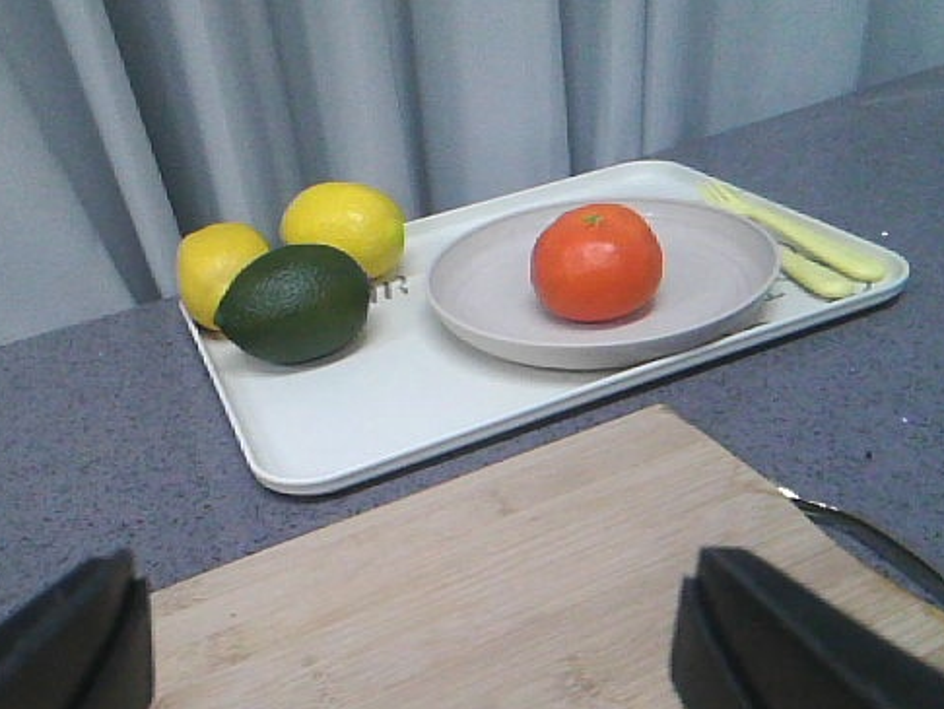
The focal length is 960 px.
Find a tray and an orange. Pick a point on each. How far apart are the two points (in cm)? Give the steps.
Tray: at (412, 395), depth ≈ 49.7 cm
Orange: at (597, 259), depth ≈ 49.9 cm
Gap across the image ≈ 11.9 cm
Depth gap = 49.9 - 49.7 = 0.2 cm
Straight-line distance = √(gap across the image² + depth gap²) = √(11.9² + 0.2²) = 11.9 cm
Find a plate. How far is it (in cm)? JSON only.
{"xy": [723, 259], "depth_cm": 57.6}
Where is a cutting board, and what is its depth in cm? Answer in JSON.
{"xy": [416, 700], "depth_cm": 31.3}
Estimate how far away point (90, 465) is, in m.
0.484
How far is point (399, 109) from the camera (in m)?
0.662
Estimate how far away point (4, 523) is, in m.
0.453
